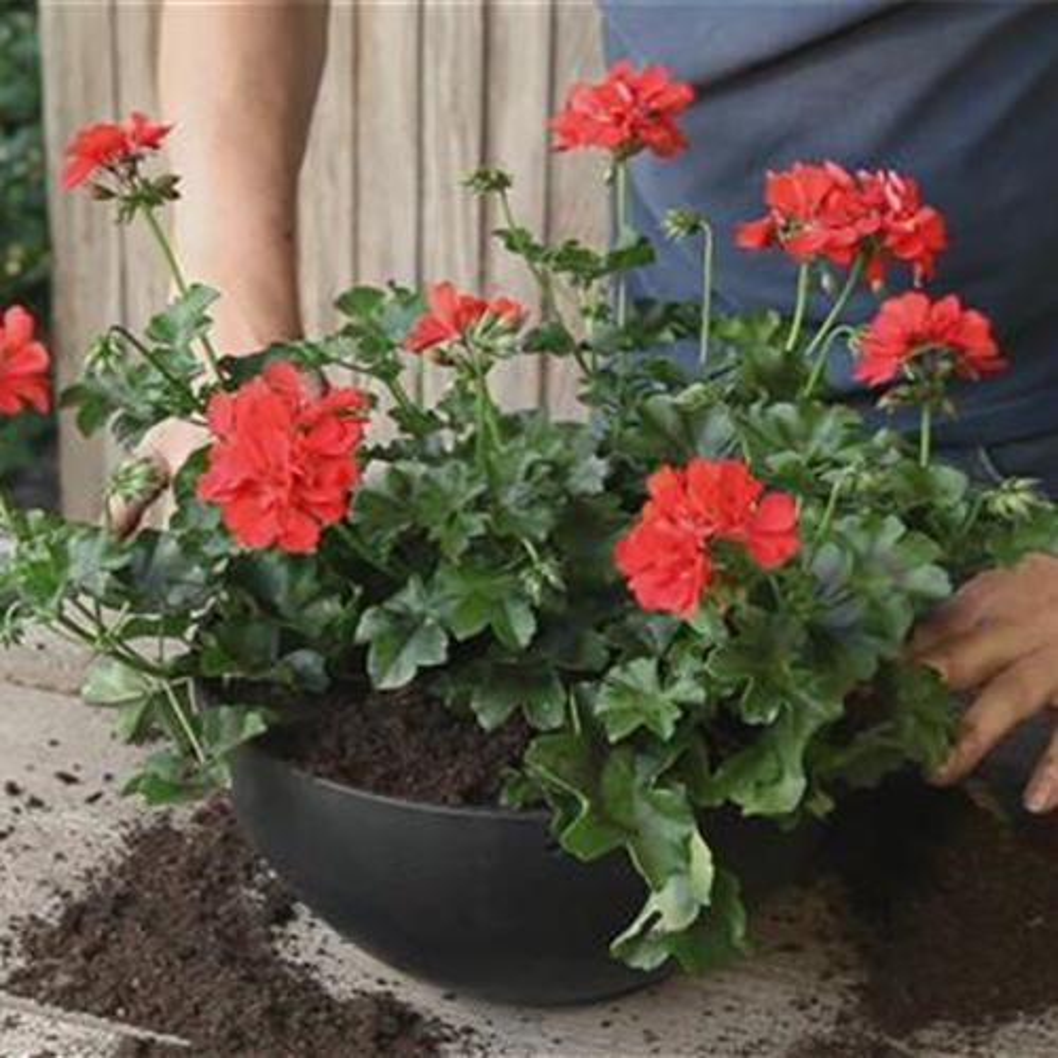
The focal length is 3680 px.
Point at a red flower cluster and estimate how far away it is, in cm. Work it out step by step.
Pixel: (847, 219)
Edges: (741, 225), (944, 233)
Span in the image = sqrt((944 - 741)^2 + (233 - 225)^2) = 203 px
Physical span: about 11.1 cm
Depth = focal length * physical span / span in the image = 3680 * 11.1 / 203 = 201.2 cm
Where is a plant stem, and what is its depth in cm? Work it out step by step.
Pixel: (178, 282)
Edges: (149, 206), (221, 377)
Span in the image = sqrt((221 - 149)^2 + (377 - 206)^2) = 186 px
Physical span: about 10.3 cm
Depth = focal length * physical span / span in the image = 3680 * 10.3 / 186 = 203.8 cm
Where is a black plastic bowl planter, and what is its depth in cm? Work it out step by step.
Pixel: (466, 883)
Edges: (242, 824), (788, 879)
Span in the image = sqrt((788 - 242)^2 + (879 - 824)^2) = 549 px
Physical span: about 28.4 cm
Depth = focal length * physical span / span in the image = 3680 * 28.4 / 549 = 190.4 cm
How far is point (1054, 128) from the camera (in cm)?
253.3
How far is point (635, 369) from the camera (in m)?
2.09
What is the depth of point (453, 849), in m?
1.87
